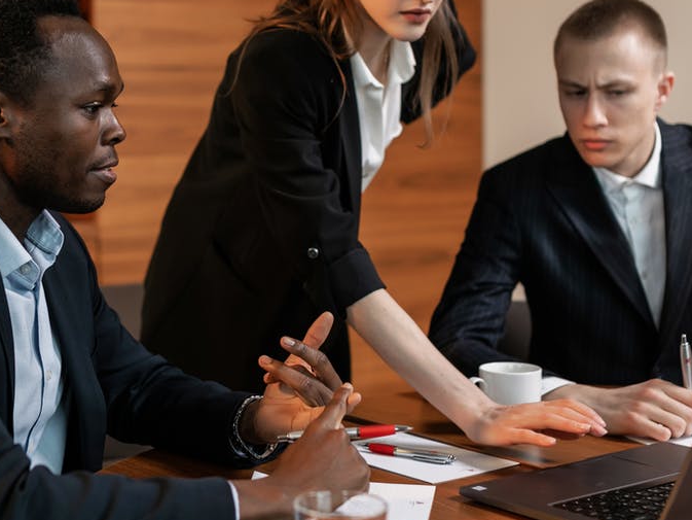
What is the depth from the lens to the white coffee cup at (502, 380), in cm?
147.8
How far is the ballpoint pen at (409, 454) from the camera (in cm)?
135.0
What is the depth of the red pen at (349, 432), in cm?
137.4
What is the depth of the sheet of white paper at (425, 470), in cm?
130.2
